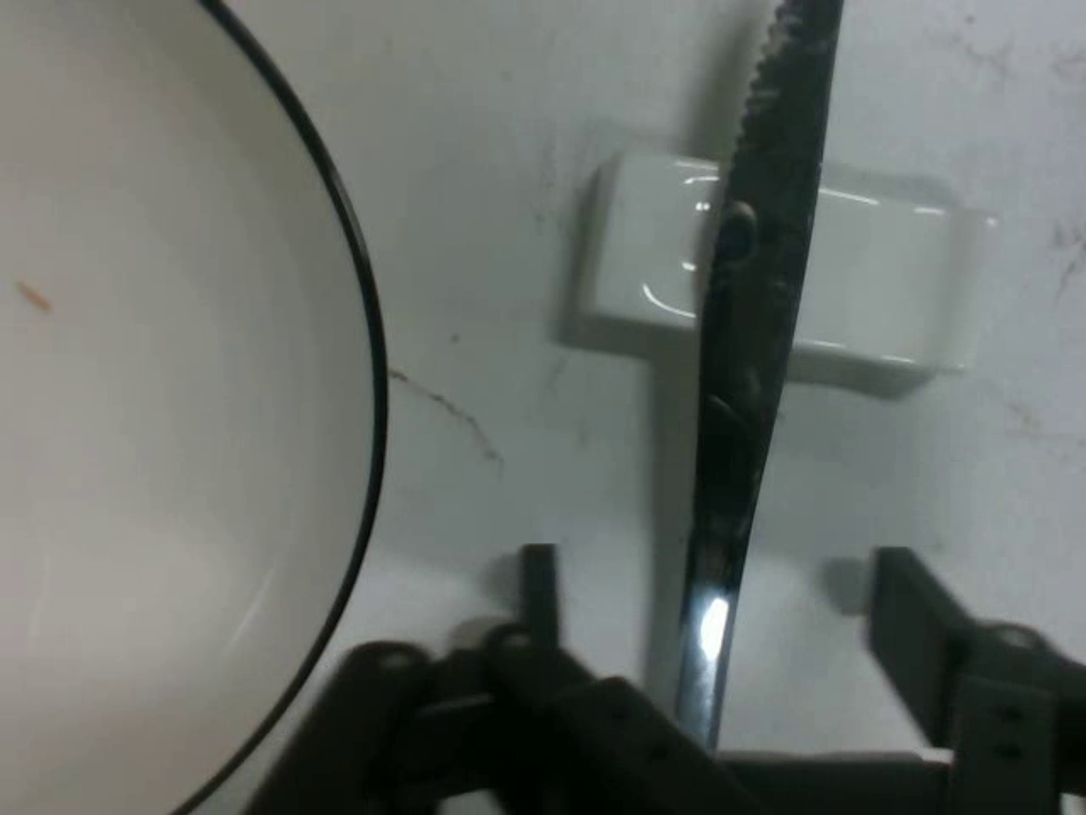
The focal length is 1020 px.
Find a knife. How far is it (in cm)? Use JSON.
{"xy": [771, 191], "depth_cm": 18.3}
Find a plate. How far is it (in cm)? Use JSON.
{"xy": [194, 348], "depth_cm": 19.2}
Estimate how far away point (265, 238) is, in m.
0.190
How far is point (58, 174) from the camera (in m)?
0.188
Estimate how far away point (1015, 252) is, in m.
0.203
